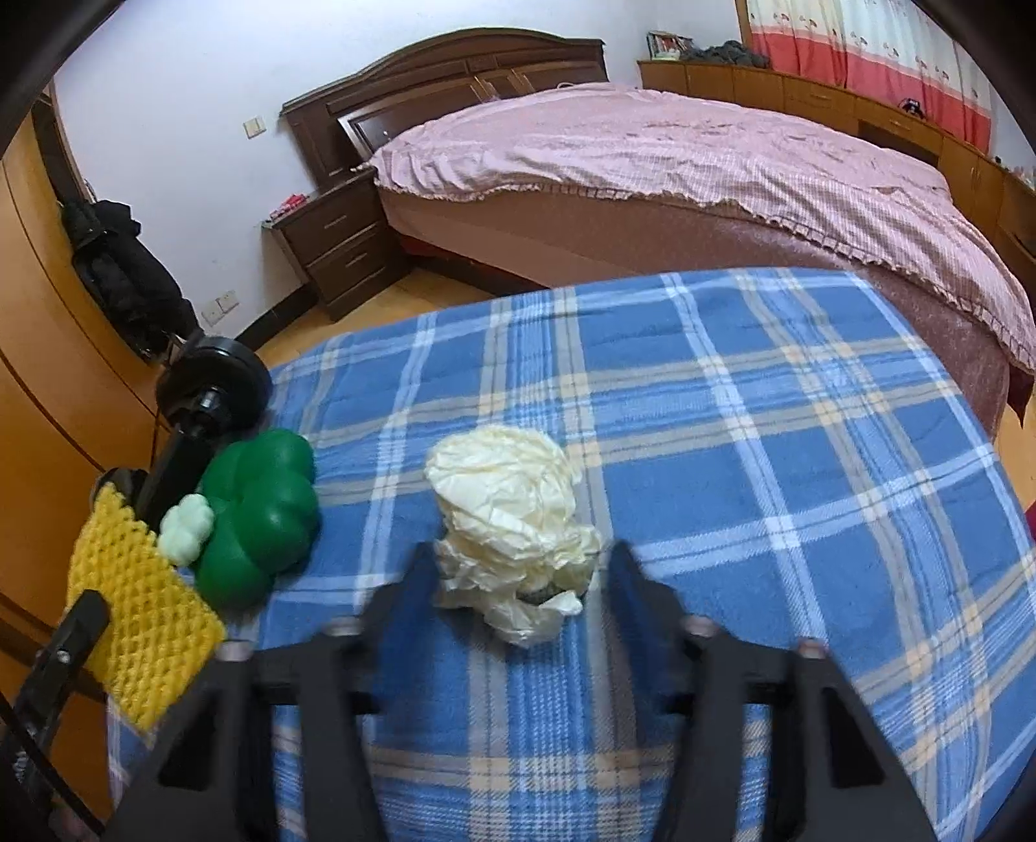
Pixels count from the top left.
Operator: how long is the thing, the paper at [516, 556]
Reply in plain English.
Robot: About 7 cm, I think.
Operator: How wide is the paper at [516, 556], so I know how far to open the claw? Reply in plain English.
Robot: Maybe 5 cm.
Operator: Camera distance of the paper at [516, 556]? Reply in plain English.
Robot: The depth is 10 cm.
